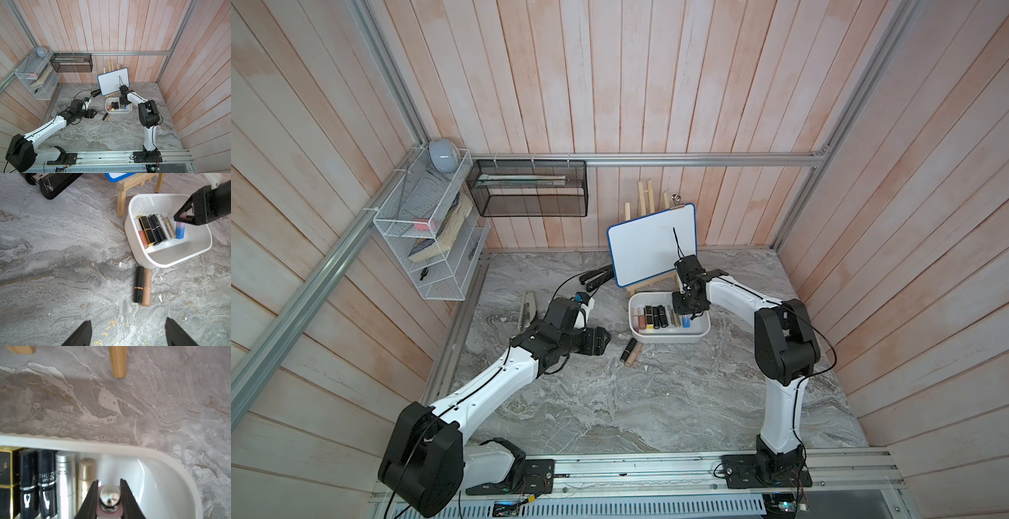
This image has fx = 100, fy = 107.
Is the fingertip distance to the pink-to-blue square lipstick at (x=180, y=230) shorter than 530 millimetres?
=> Yes
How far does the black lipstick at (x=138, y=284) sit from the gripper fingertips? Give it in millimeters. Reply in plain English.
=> About 133 millimetres from the black lipstick at (x=138, y=284).
